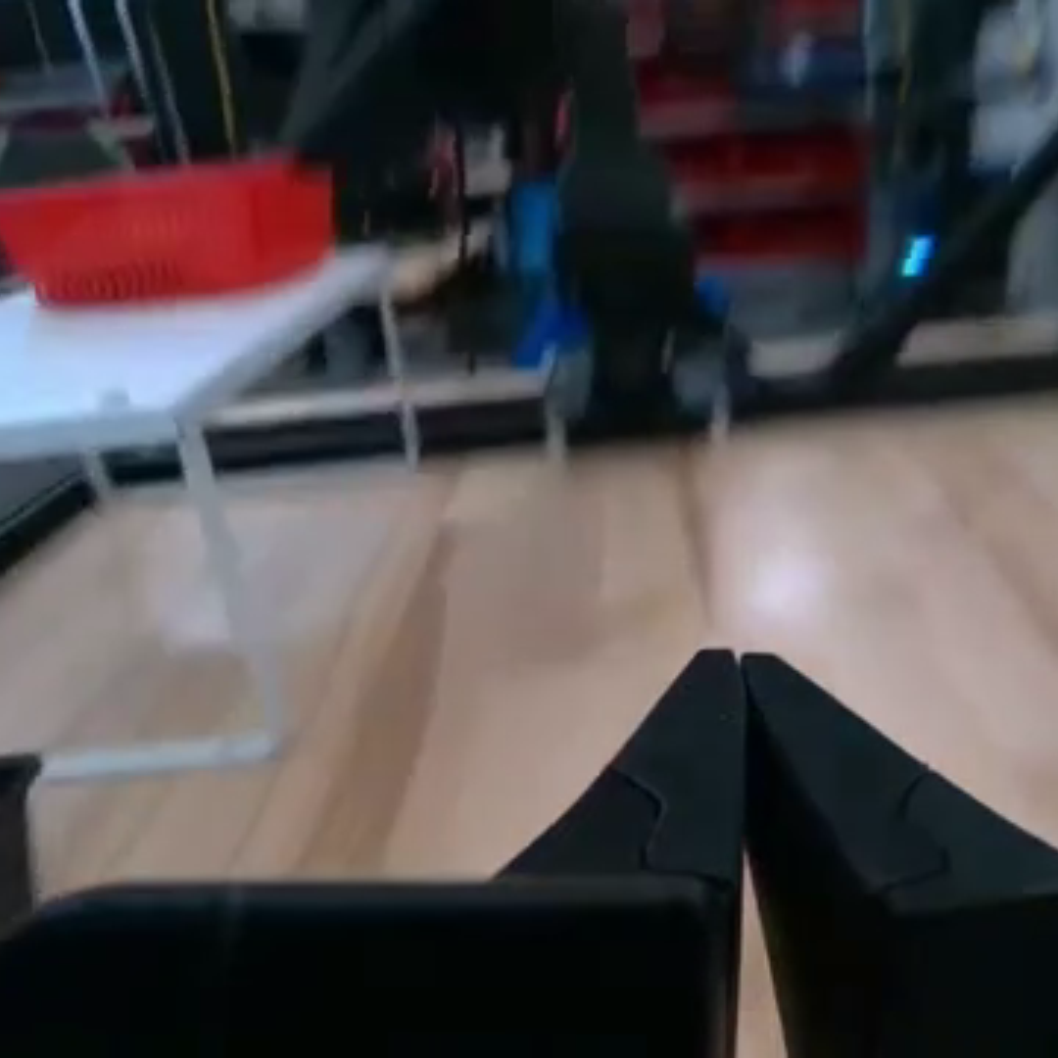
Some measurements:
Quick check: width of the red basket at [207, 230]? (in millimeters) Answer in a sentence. The real-world width of the red basket at [207, 230] is close to 57 millimeters.
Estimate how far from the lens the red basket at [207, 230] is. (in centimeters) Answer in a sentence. Along the camera's viewing axis, the red basket at [207, 230] is 45.1 centimeters out.
